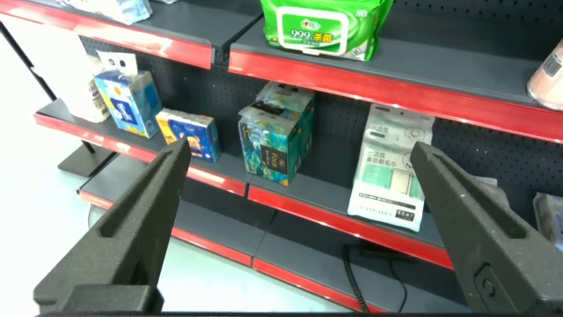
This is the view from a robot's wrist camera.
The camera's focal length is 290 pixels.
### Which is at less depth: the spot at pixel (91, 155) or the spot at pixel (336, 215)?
spot at pixel (336, 215)

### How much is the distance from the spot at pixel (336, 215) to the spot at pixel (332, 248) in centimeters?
35.3

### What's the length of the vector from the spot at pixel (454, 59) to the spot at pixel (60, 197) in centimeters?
147.0

